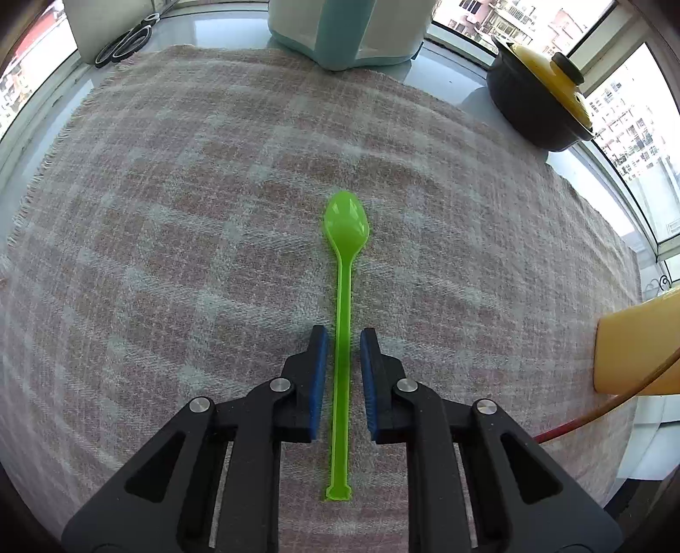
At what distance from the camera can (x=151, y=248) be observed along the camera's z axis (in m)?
0.12

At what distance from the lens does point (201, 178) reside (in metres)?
0.13

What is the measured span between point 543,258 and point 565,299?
0.157ft

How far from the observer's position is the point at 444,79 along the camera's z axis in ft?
0.74

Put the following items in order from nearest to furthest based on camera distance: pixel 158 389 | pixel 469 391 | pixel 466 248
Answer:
pixel 158 389 < pixel 469 391 < pixel 466 248

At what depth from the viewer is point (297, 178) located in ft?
0.47

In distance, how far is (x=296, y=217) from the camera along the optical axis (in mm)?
139

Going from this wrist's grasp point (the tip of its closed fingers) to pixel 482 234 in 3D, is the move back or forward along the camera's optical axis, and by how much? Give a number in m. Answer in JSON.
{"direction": "forward", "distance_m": 0.035}

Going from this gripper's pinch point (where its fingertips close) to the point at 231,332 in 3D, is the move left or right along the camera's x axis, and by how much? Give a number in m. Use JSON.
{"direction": "left", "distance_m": 0.052}

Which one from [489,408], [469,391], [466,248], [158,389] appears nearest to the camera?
[489,408]

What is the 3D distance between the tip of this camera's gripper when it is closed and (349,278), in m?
0.03

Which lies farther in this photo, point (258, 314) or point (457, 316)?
point (457, 316)

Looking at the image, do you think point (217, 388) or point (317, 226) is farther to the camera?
point (317, 226)

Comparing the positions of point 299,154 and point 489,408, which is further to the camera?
point 299,154

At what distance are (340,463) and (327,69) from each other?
279mm

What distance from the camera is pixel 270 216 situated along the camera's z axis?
13.5cm

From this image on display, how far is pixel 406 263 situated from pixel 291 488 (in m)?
0.14

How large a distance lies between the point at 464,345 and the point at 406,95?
207 mm

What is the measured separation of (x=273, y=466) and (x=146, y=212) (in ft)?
0.47

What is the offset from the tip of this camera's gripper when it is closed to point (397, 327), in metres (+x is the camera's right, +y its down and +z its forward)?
(0.030, -0.004, 0.004)

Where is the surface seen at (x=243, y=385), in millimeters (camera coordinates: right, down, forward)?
(-47, 56, 111)

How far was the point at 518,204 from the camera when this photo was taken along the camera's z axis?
186 mm

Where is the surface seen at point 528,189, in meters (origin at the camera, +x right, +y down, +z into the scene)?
(0.182, -0.077, 0.198)

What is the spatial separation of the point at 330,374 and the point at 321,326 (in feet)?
0.08

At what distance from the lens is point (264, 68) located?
6.62 inches

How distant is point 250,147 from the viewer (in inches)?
5.68

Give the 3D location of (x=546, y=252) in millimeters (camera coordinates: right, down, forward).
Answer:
(183, -14, 181)
